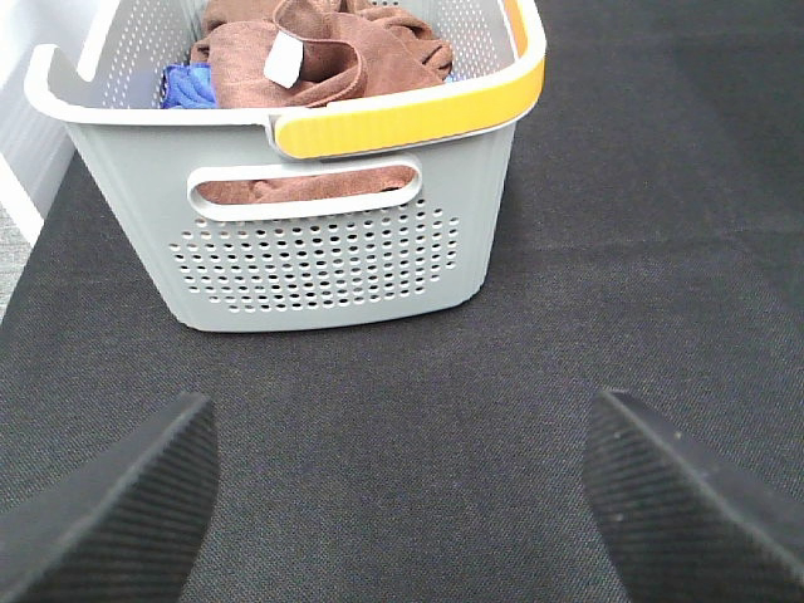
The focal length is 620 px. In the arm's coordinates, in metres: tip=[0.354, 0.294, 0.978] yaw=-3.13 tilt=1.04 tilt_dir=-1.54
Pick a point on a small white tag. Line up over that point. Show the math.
Small white tag: pixel (283, 58)
Going straight down, the gripper lands: below the picture
Error right in the picture ≈ -0.084 m
Error up in the picture ≈ 0.352 m
Picture right, in the arm's axes = (cos(yaw), sin(yaw)) = (cos(-3.13), sin(-3.13)) = (-1.000, -0.012)
Picture up, in the arm's axes = (-sin(yaw), cos(yaw)) = (0.012, -1.000)
Move = error right × picture right + error up × picture up = -0.084 × (-1.000, -0.012) + 0.352 × (0.012, -1.000) = (0.088, -0.351) m
Target = tip + move = (0.354, 0.294) + (0.088, -0.351) = (0.442, -0.057) m
Distance to move = √(0.088² + (-0.351)²) = 0.362 m
Already lined up (within 0.02 m)? 0.362 ≥ 0.02, so no
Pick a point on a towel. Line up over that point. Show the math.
Towel: pixel (339, 63)
Going straight down, the gripper lands: below the picture
Error right in the picture ≈ -0.043 m
Error up in the picture ≈ 0.348 m
Picture right, in the arm's axes = (cos(yaw), sin(yaw)) = (cos(-3.13), sin(-3.13)) = (-1.000, -0.012)
Picture up, in the arm's axes = (-sin(yaw), cos(yaw)) = (0.012, -1.000)
Move = error right × picture right + error up × picture up = -0.043 × (-1.000, -0.012) + 0.348 × (0.012, -1.000) = (0.047, -0.347) m
Target = tip + move = (0.354, 0.294) + (0.047, -0.347) = (0.401, -0.053) m
Distance to move = √(0.047² + (-0.347)²) = 0.350 m
Already lined up (within 0.02 m)? 0.350 ≥ 0.02, so no
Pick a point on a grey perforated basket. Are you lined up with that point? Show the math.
Grey perforated basket: pixel (314, 251)
Going straight down, the gripper lands: below the picture
Error right in the picture ≈ -0.050 m
Error up in the picture ≈ 0.186 m
Picture right, in the arm's axes = (cos(yaw), sin(yaw)) = (cos(-3.13), sin(-3.13)) = (-1.000, -0.012)
Picture up, in the arm's axes = (-sin(yaw), cos(yaw)) = (0.012, -1.000)
Move = error right × picture right + error up × picture up = -0.050 × (-1.000, -0.012) + 0.186 × (0.012, -1.000) = (0.052, -0.185) m
Target = tip + move = (0.354, 0.294) + (0.052, -0.185) = (0.406, 0.109) m
Distance to move = √(0.052² + (-0.185)²) = 0.192 m
Lined up (within 0.02 m)? 0.192 ≥ 0.02, so no
